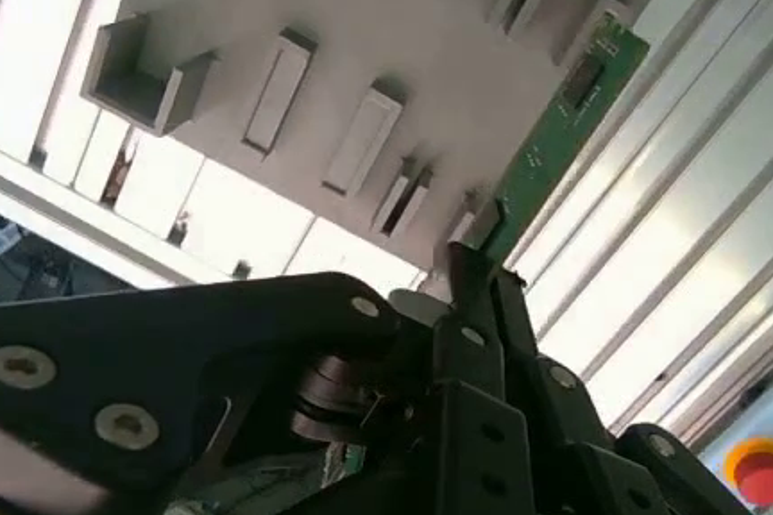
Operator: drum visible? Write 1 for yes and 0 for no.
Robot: 0
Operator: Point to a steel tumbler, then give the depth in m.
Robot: I can't tell, because I don't see any steel tumbler.
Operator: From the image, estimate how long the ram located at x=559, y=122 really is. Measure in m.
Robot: 0.057 metres
